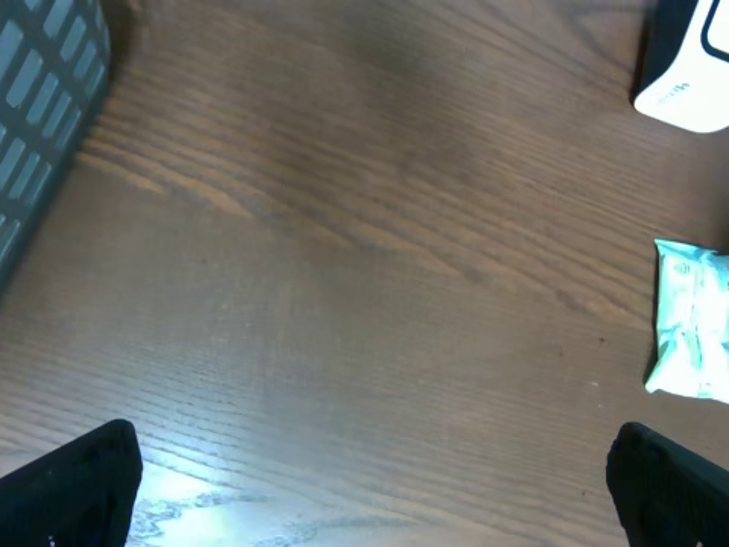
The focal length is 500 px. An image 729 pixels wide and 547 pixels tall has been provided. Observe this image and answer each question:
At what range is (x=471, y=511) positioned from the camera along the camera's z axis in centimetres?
36.8

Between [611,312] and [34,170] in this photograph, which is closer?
[34,170]

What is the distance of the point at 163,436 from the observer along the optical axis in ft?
1.076

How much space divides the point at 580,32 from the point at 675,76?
0.089 m

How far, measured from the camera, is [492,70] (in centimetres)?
40.1

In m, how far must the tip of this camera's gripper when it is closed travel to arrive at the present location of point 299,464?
0.273

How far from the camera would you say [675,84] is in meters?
0.385

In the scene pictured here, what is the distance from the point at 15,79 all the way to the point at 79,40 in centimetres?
5.3

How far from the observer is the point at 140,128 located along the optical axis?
1.117 feet

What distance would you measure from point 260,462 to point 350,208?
190 mm

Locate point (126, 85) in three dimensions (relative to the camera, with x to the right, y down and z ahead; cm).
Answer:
(-16.4, -13.0, 34.1)

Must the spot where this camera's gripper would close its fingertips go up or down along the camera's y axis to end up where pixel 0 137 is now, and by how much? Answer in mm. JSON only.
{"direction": "up", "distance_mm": 93}

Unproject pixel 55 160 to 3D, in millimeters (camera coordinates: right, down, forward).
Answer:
(-178, -65, 285)

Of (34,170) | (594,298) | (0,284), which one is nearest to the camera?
(34,170)

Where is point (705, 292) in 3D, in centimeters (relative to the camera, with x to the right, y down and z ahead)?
(29.8, 1.7, 42.3)

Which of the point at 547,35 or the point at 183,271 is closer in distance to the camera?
the point at 183,271

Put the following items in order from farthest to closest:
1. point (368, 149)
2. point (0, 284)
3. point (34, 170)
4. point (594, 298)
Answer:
point (594, 298), point (368, 149), point (0, 284), point (34, 170)

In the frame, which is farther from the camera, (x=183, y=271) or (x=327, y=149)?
(x=327, y=149)

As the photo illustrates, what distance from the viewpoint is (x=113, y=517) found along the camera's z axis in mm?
91

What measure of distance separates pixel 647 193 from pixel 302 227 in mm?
301

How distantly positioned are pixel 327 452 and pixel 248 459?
55mm

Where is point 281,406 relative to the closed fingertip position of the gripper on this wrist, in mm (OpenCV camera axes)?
(-58, 59, 251)

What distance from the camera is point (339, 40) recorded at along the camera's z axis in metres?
0.376

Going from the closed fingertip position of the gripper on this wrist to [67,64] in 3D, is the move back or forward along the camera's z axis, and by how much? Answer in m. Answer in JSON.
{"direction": "forward", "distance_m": 0.150}

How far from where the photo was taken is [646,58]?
0.426 metres

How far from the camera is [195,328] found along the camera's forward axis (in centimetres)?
33.8

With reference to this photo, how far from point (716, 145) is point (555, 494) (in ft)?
1.133
